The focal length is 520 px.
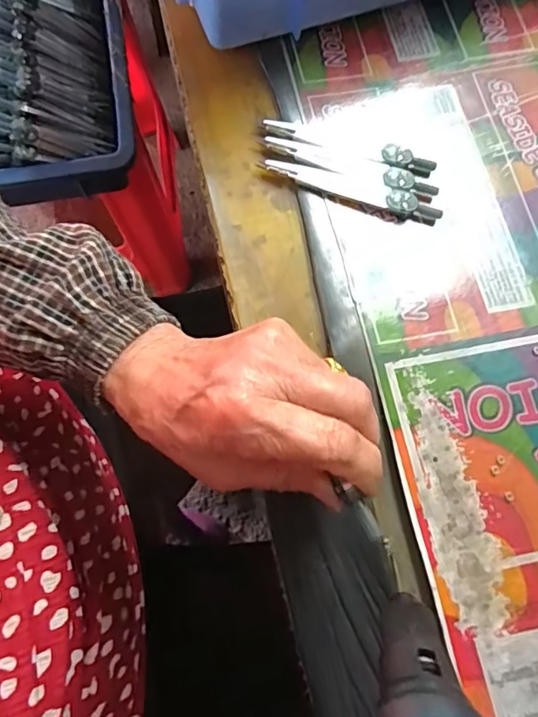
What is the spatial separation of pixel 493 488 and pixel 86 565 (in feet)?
0.77

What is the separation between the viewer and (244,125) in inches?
12.50

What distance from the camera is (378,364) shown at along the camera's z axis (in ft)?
0.97

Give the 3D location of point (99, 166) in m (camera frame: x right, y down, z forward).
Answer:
(-0.144, -0.163, 0.411)

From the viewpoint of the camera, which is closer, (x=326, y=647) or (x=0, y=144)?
(x=326, y=647)

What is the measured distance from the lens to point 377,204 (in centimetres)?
31.0

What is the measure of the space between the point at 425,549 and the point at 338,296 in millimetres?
135

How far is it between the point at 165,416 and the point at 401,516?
0.440ft

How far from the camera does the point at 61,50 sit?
1.424 ft

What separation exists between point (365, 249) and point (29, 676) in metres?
0.27

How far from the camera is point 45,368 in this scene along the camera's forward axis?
259 mm

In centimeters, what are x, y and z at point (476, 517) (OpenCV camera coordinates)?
(10.2, 7.7, 28.8)

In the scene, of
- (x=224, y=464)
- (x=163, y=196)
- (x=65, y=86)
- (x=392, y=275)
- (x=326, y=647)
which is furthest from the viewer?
(x=163, y=196)

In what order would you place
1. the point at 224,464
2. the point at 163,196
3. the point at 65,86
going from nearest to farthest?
the point at 224,464, the point at 65,86, the point at 163,196

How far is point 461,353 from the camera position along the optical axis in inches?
11.93

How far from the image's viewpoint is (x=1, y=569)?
26.0cm

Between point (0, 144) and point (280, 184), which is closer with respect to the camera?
point (280, 184)

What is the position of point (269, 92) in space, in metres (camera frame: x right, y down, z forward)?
(0.000, -0.177, 0.325)

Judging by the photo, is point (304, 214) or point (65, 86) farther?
point (65, 86)

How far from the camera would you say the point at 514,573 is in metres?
0.29

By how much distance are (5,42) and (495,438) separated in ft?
1.56

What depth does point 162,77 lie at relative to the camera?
1077mm

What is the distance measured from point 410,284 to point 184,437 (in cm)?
16.2
